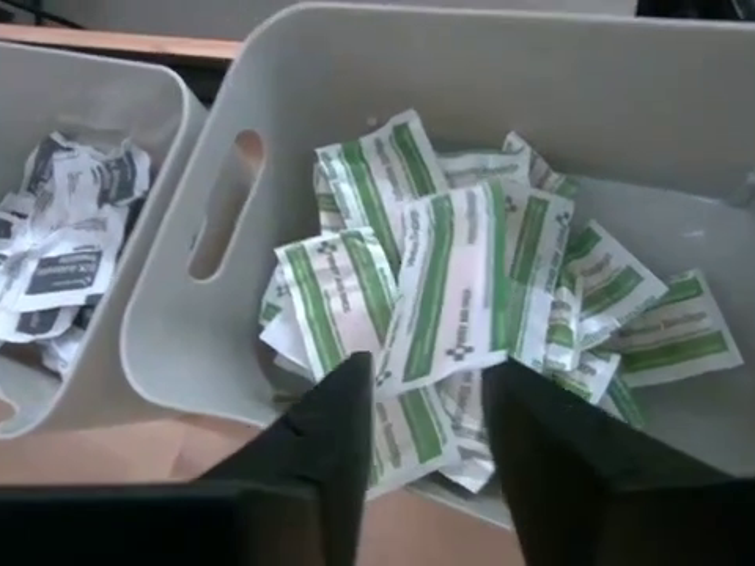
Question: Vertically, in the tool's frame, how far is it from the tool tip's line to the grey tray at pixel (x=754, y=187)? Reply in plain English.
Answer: A correction of 1.0 inches up.

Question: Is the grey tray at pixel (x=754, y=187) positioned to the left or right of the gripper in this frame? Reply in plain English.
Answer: Looks like right.

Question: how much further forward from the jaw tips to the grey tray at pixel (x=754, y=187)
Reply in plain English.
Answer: It's 3.0 inches.

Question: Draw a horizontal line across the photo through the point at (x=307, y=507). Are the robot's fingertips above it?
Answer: Yes.

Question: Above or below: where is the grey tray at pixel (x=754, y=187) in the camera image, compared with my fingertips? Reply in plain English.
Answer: In the camera image, the grey tray at pixel (x=754, y=187) is above the fingertips.

